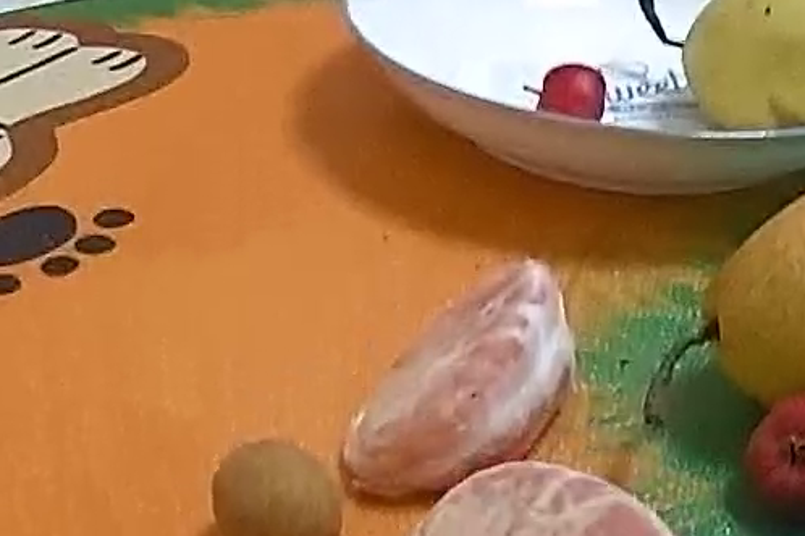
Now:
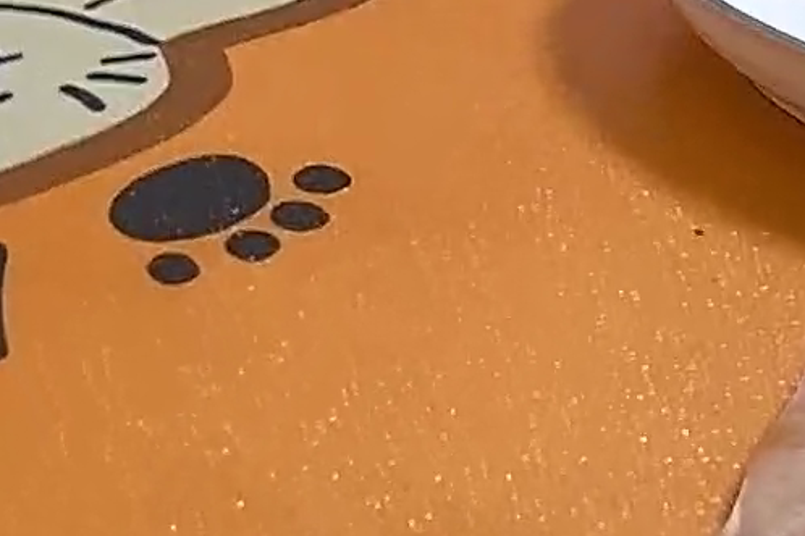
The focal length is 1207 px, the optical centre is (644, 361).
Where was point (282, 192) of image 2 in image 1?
[85, 229]
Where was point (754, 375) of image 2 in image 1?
[405, 332]
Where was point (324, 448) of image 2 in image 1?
[94, 391]
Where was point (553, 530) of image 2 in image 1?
[240, 435]
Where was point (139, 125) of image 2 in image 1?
out of view
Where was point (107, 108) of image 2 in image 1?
out of view
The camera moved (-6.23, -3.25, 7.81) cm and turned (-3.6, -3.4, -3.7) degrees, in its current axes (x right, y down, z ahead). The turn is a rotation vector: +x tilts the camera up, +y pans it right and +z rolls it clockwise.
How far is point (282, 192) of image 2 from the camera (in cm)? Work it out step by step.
Match in image 1: (85, 229)
Lens distortion: too large to triangulate
Depth by eye ≈ 25.4 cm
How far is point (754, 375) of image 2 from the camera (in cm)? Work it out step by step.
Match in image 1: (405, 332)
Lens distortion: small
Without the rotation = (405, 332) rotated by (3.6, 3.4, 3.7) degrees = (483, 244)
Disparity in x = 483 − 754 = -271 px
Pixels from centre = 483 − 644 = -161 px
Depth = (focal length × move right − pixels from centre × move ahead) ÷ disparity = (1207 × (-6.23) − (-161) × 7.81) ÷ (-271) = (-7519.61 − (-1257.41)) ÷ (-271) = -6262.2 ÷ (-271) = 23.1 cm
